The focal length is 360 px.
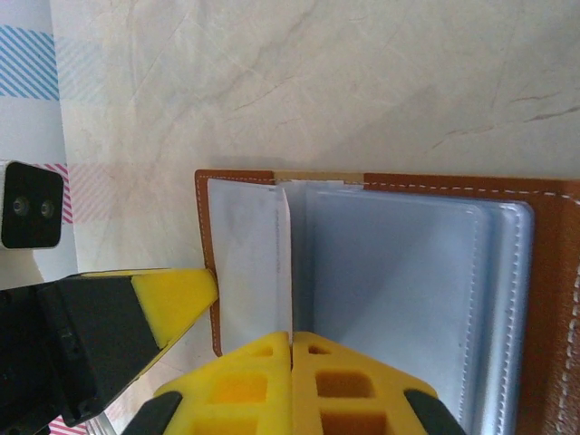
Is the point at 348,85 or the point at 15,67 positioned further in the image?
the point at 15,67

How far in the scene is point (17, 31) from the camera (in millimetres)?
462

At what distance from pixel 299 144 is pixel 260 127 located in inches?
0.98

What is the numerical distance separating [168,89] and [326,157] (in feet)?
0.440

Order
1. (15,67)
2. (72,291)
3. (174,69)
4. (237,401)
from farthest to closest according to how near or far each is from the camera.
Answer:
(15,67) > (174,69) > (72,291) > (237,401)

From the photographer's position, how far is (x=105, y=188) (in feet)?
1.103

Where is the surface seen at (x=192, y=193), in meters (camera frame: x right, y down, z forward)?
(-0.054, -0.015, 0.206)

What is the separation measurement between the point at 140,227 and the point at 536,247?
25.9 centimetres

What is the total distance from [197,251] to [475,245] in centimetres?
15.8

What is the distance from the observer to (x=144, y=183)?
0.259 meters

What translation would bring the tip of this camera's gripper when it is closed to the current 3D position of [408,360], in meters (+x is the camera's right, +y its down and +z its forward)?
(0.034, 0.006, 0.011)

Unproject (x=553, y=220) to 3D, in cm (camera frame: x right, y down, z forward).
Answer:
(5.7, 0.0, 7.5)

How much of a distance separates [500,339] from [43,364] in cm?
17.7

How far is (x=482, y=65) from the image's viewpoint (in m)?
0.086

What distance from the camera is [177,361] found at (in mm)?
253

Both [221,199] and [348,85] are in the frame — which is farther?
[221,199]

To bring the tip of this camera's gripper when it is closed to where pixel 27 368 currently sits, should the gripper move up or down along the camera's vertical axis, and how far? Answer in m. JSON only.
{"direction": "down", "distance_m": 0.028}

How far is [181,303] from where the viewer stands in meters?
0.165

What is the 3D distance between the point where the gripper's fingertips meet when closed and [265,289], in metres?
0.052

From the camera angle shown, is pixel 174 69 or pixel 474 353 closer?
pixel 474 353

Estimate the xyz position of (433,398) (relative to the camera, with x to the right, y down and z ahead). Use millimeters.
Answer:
(25, 31, 60)

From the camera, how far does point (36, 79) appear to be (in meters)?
0.479

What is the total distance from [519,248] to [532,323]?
0.057 ft

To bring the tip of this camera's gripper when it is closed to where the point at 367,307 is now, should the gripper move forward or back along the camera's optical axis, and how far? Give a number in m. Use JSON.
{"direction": "forward", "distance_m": 0.020}

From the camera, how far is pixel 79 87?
1.198 feet

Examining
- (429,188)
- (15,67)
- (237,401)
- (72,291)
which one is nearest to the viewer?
(237,401)

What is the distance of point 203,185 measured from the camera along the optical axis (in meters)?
0.186
